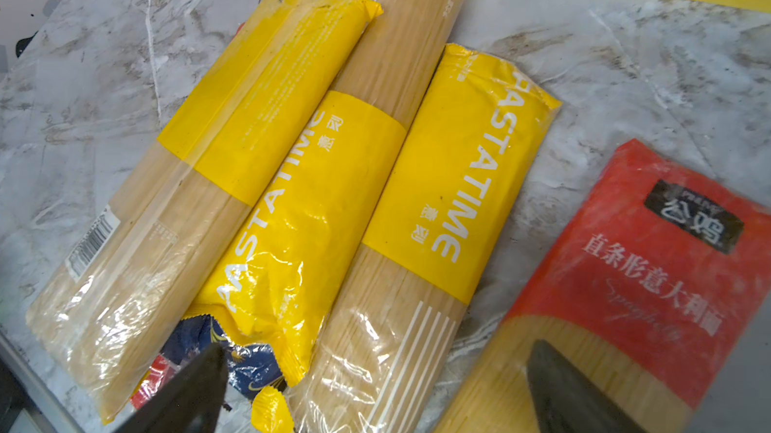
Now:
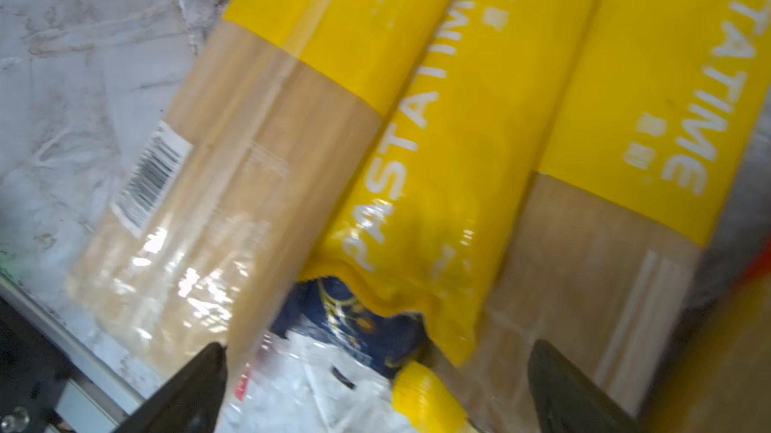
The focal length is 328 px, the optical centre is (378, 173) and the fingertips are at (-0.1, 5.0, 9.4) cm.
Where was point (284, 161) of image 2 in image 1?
[175, 234]
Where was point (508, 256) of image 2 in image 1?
[336, 303]
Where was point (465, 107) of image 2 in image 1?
[300, 199]
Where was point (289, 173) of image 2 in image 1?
[178, 242]
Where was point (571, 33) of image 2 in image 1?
[380, 151]
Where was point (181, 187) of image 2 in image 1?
[109, 249]
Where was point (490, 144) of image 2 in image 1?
[316, 224]
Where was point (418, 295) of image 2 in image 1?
[268, 331]
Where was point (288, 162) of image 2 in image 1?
[178, 234]
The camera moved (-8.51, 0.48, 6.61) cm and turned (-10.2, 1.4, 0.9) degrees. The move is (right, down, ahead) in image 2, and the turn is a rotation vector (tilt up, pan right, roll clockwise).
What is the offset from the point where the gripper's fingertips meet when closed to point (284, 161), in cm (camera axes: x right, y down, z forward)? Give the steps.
Match in image 1: (175, 234)
Lens distortion: small
With the camera's turn undone = (175, 234) rotated by (10.2, -1.4, -0.9) degrees = (168, 179)
Shift in x = 168 − 284 = -116 px
Pixels from centre = 168 − 378 = -210 px
Depth = (focal length × move right − pixels from centre × move ahead) ÷ shift = (328 × (-8.51) − (-210) × 6.61) ÷ (-116) = (-2791.28 − (-1388.1)) ÷ (-116) = -1403.18 ÷ (-116) = 12.1 cm
Right of the camera = (x − centre x) × depth ÷ focal length = (284 − 378) × 12.1 ÷ 328 = -3.5 cm
Down from the camera = (y − centre y) × depth ÷ focal length = (161 − 173) × 12.1 ÷ 328 = -0.4 cm
Offset = (right, down, depth) − fingertips = (-3.5, -0.4, 12.1) − (-0.1, 5.0, 9.4) = (-3.4, -5.4, 2.7) cm
Is that point where the fingertips would close? no
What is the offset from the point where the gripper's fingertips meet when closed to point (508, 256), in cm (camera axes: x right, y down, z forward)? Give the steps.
Match in image 1: (336, 303)
Lens distortion: small
With the camera's turn undone = (336, 303) rotated by (10.2, -1.4, -0.9) degrees = (332, 240)
Shift in x = 332 − 508 = -176 px
Pixels from centre = 332 − 378 = -46 px
Depth = (focal length × move right − pixels from centre × move ahead) ÷ shift = (328 × (-8.51) − (-46) × 6.61) ÷ (-176) = (-2791.28 − (-304.06)) ÷ (-176) = -2487.22 ÷ (-176) = 14.1 cm
Right of the camera ≈ 5.6 cm
Down from the camera ≈ 3.4 cm
Offset = (right, down, depth) − fingertips = (5.6, 3.4, 14.1) − (-0.1, 5.0, 9.4) = (5.7, -1.6, 4.7) cm
Is that point where the fingertips would close? no
